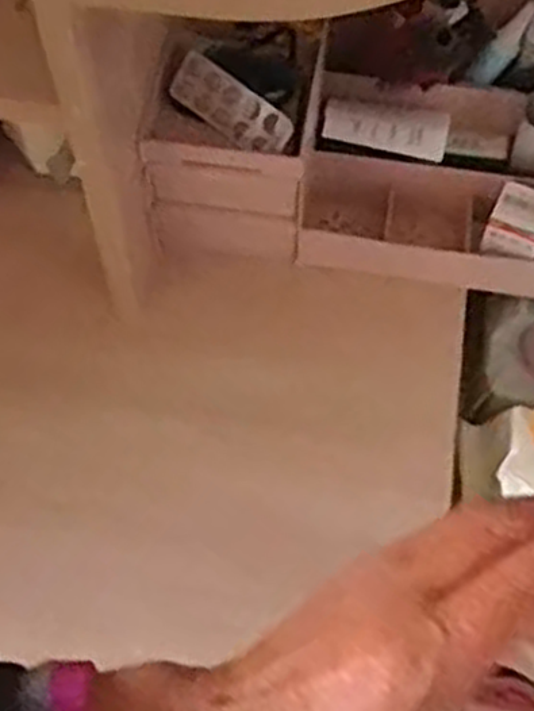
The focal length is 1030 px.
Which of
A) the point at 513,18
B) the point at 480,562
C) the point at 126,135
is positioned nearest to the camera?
the point at 480,562

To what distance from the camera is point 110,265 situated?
682mm

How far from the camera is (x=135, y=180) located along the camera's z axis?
26.01 inches

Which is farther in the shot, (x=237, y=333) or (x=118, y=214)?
(x=237, y=333)

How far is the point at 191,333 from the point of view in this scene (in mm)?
740

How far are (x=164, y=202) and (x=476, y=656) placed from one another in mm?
462

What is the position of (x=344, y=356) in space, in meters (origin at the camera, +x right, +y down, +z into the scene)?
(0.052, -0.001, 0.714)

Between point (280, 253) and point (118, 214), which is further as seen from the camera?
point (280, 253)

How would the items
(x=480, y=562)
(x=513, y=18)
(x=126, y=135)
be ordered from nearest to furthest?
(x=480, y=562) → (x=126, y=135) → (x=513, y=18)

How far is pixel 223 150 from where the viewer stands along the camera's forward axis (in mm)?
659

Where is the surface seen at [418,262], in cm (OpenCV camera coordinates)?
(10.7, -6.6, 72.7)

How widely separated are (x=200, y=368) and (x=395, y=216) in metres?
0.183

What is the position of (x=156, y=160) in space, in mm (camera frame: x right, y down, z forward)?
(-73, -130, 668)

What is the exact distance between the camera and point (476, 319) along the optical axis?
76.0 cm

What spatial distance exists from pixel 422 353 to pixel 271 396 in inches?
4.20

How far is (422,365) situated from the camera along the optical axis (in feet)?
2.296

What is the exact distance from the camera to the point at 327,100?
0.699 m

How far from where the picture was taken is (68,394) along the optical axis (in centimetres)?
72.7

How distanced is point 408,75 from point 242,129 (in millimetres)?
125

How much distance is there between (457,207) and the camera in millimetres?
737

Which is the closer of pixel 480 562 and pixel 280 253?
pixel 480 562

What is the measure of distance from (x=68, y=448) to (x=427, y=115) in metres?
0.339

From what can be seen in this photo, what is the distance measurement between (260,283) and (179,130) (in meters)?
0.125
